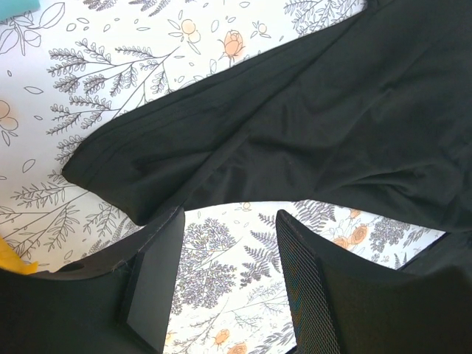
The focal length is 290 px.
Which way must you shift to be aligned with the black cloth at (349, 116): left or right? right
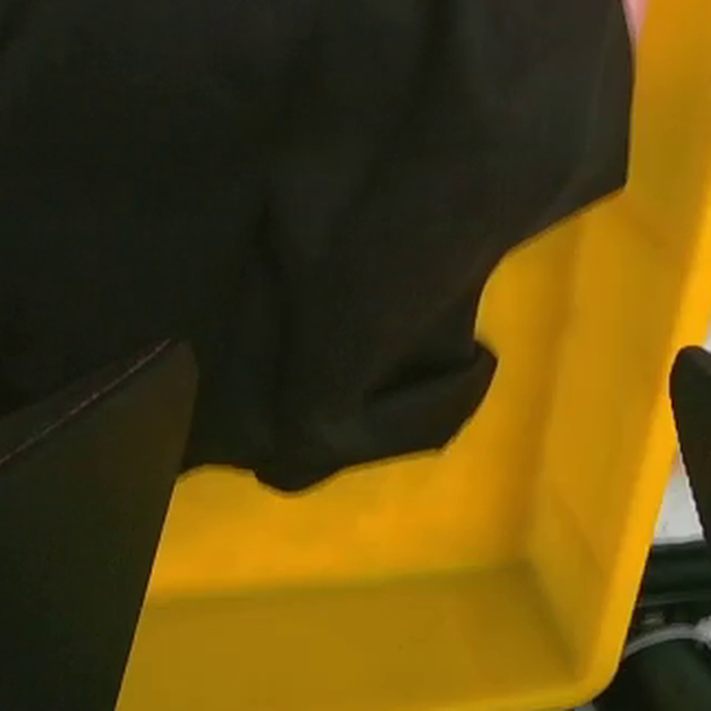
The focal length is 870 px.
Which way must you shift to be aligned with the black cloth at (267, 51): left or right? left
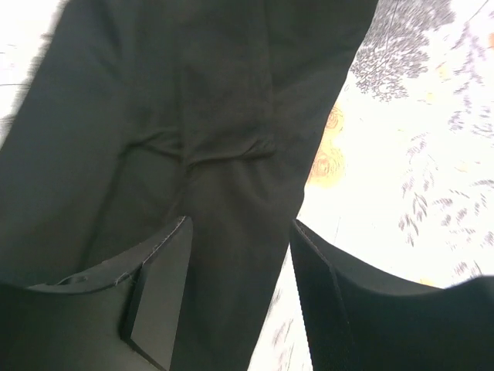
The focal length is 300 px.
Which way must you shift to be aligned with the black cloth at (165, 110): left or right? left
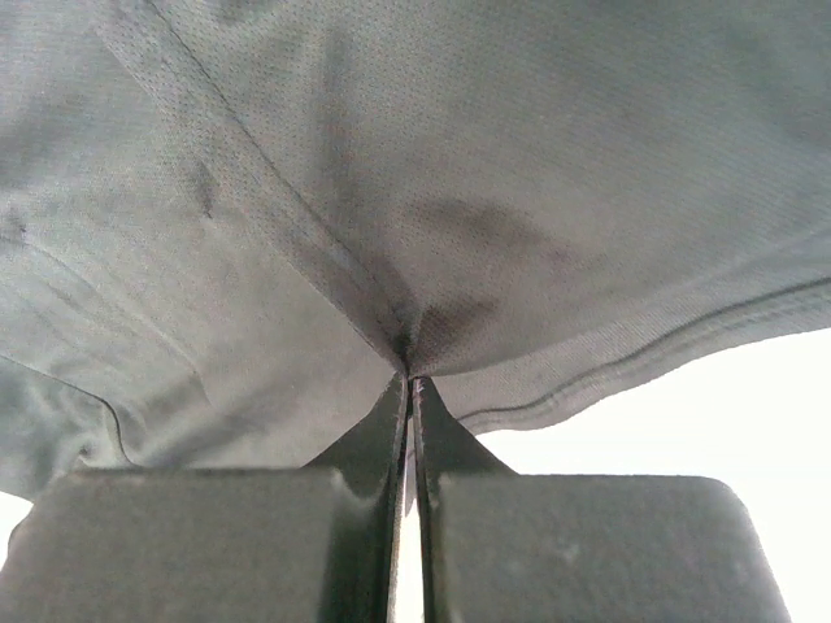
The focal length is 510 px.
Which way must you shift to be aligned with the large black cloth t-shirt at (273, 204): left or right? left
